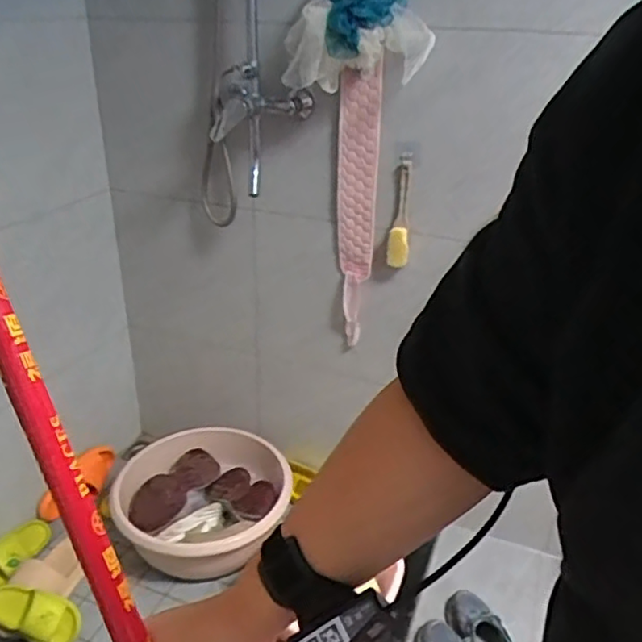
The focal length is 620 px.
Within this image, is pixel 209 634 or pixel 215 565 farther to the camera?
pixel 215 565

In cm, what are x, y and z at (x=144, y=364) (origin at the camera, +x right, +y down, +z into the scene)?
(-44.2, 10.8, 154.3)

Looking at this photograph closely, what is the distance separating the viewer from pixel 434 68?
39.82 inches

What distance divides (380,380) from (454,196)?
0.420 meters

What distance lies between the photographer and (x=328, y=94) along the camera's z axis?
1.077m

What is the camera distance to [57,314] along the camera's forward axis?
1331 mm

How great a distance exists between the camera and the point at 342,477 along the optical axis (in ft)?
1.348

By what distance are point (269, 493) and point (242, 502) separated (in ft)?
0.209

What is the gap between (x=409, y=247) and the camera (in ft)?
3.946

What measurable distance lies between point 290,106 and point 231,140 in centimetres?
14.5

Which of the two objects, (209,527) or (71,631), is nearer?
(71,631)

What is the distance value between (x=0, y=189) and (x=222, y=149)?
1.320ft

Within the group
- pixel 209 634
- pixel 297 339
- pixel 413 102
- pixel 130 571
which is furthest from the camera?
pixel 297 339

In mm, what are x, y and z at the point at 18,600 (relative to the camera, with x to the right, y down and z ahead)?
(-573, 530, 1168)

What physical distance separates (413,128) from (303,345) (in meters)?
0.576

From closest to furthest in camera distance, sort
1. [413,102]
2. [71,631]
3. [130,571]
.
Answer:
[413,102] < [71,631] < [130,571]

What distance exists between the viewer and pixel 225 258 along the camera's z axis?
4.416 ft

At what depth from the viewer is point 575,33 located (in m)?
0.950

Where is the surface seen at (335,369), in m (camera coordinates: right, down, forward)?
(0.033, 0.108, 1.360)

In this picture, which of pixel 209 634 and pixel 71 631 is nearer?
pixel 209 634

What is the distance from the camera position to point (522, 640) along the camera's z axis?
124.3cm

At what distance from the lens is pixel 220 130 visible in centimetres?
113.9

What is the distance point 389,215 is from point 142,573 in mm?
923
